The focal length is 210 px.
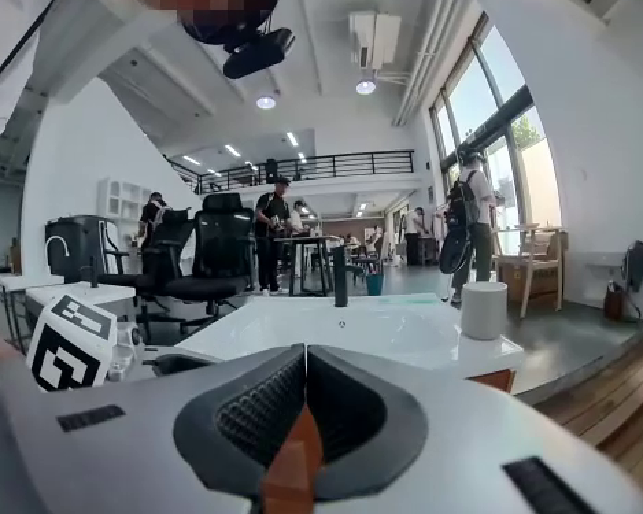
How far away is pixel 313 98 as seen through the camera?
628.9 cm

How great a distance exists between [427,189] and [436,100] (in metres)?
2.63

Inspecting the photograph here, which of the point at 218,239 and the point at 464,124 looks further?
the point at 464,124

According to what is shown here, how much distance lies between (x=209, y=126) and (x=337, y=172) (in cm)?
553.6

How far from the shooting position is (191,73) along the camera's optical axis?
439.7 centimetres

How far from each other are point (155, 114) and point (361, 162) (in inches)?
329.10

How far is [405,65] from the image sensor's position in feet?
14.27

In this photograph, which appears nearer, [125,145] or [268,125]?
[125,145]

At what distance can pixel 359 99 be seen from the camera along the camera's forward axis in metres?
6.18

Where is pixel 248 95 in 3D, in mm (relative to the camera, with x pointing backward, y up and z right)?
(-5937, 5834, -2540)

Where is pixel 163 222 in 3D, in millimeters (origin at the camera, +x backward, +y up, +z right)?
(-1833, 347, -1675)

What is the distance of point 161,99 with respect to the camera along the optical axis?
5051mm

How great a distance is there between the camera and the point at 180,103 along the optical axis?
5538 mm

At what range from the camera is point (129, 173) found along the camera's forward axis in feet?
9.51

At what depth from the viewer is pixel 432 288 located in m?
3.04

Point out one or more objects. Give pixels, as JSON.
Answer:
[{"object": "sink", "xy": [369, 326]}]

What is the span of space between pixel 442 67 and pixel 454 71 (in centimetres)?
33.0

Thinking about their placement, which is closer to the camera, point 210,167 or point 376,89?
point 376,89
